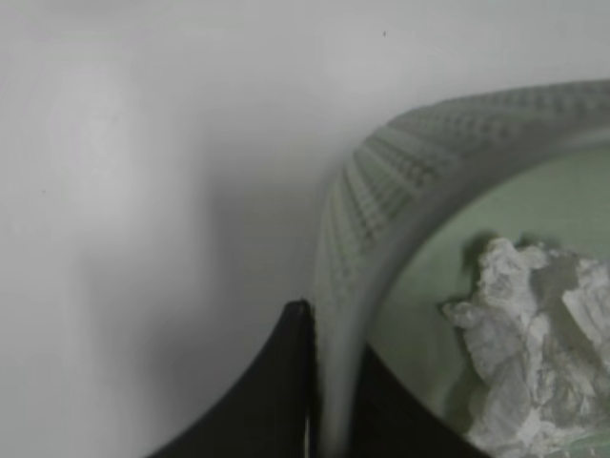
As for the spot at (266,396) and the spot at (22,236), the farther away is the spot at (22,236).
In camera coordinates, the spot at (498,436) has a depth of 165 mm.
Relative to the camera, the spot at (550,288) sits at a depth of 163 mm.
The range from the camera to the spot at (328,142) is 179 mm.
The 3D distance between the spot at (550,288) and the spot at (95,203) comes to 159 mm.
